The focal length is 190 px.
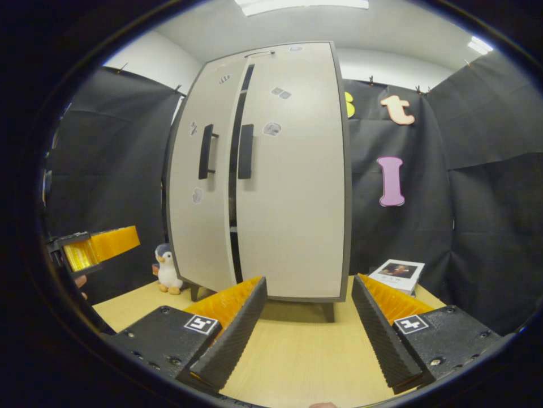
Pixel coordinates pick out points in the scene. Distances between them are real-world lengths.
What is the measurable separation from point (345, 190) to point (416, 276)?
43.4 centimetres

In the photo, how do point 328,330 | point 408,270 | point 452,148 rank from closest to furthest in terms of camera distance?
point 328,330, point 408,270, point 452,148

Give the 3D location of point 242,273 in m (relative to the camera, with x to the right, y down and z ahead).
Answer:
(-0.080, 0.195, 0.422)

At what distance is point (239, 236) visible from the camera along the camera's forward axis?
1.379ft

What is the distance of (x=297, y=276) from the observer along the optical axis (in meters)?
0.391

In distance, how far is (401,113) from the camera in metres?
0.736

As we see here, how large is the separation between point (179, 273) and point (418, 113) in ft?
4.942

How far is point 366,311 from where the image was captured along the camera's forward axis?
0.296 ft

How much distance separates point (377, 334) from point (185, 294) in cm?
74.0

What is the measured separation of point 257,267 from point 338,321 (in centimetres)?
30.6

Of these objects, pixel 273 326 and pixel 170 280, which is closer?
pixel 273 326

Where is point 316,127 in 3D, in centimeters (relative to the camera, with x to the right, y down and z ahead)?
(9.6, -20.3, 37.6)

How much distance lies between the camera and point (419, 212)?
707 mm

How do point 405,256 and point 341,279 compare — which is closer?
point 341,279

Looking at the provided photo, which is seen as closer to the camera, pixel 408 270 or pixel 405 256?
pixel 408 270

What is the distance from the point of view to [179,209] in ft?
1.533

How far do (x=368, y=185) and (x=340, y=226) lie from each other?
22.35 inches

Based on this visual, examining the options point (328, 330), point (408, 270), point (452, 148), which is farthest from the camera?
point (452, 148)

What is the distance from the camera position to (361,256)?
822mm

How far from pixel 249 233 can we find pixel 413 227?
0.839 metres

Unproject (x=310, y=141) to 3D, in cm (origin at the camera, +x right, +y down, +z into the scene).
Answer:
(8.3, -15.9, 37.9)

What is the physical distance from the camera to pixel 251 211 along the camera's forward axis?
411 millimetres

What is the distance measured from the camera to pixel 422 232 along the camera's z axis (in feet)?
2.287
